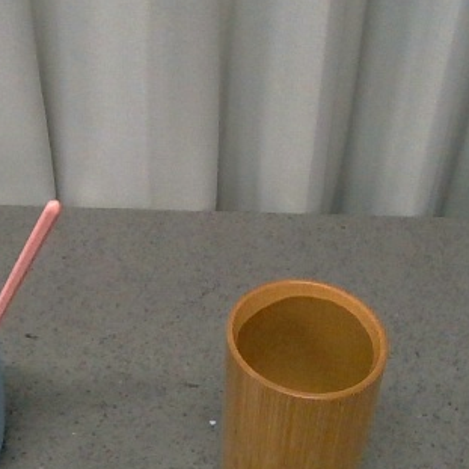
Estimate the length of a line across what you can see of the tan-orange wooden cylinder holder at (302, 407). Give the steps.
Physical size ≈ 7.5 cm
Edge pixels: (224, 405), (373, 412)
Apparent size = √((373 - 224)² + (412 - 405)²) = 149 px
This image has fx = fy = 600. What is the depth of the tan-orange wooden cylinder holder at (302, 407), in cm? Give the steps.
Distance = focal length · physical size / apparent size = 600 · 7.5 / 149 = 30.2 cm
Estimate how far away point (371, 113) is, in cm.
62.8
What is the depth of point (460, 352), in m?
0.467
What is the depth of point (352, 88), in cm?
62.8
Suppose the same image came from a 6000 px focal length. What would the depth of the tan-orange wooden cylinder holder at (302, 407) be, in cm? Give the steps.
Distance = focal length · physical size / apparent size = 6000 · 7.5 / 149 = 302.0 cm
